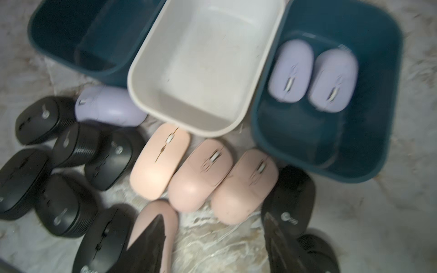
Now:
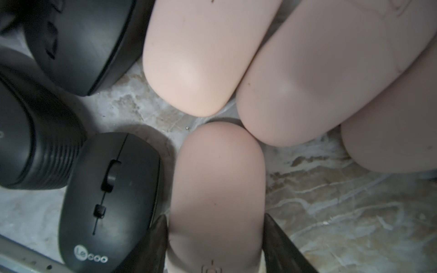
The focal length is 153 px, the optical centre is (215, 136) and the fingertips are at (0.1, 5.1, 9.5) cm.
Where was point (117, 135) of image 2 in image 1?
[112, 210]
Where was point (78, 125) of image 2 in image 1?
[96, 205]
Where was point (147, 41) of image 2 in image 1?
[134, 167]
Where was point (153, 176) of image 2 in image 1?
[126, 229]
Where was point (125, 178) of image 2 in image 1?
[113, 230]
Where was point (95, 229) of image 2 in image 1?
[94, 256]
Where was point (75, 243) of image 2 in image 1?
[83, 265]
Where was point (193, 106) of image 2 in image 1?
[148, 194]
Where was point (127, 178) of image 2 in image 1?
[114, 230]
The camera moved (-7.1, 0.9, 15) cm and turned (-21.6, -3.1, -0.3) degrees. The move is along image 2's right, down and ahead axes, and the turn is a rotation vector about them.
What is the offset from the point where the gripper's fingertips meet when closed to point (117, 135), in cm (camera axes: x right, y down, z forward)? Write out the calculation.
Same point in image 1: (112, 210)
Lens distortion: small, but non-square pixels can throw off triangulation
Depth by eye: about 9.6 cm
Right of the camera = (x - centre x) * depth / focal length = (117 - 215) * 9.6 / 153 = -6.1 cm
Down from the camera = (y - centre y) * depth / focal length = (135 - 136) * 9.6 / 153 = -0.1 cm
From the fingertips = (right, down, depth) - fingertips = (-6.1, -0.1, 9.6) - (0.1, 5.1, 9.5) = (-6.2, -5.2, 0.1) cm
Between the fingers? no
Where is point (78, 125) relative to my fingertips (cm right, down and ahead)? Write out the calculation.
Same point in image 1: (96, 205)
Lens distortion: small
With the camera's turn undone = (96, 205) rotated by (21.6, 3.1, 0.3) degrees = (118, 141)
Parallax in x = 118 - 78 = 40 px
Pixels from centre = 118 - 215 = -97 px
Depth = (focal length * move right - pixels from centre * move ahead) / parallax = (153 * (-7.1) - (-97) * 15) / 40 = (-1086.3 - (-1455)) / 40 = 368.7 / 40 = 9.2 cm
Right of the camera = (x - centre x) * depth / focal length = (78 - 215) * 9.2 / 153 = -8.2 cm
Down from the camera = (y - centre y) * depth / focal length = (125 - 136) * 9.2 / 153 = -0.7 cm
From the fingertips = (right, down, depth) - fingertips = (-8.2, -0.7, 9.2) - (0.1, 5.1, 9.5) = (-8.3, -5.8, -0.3) cm
Between the fingers? no
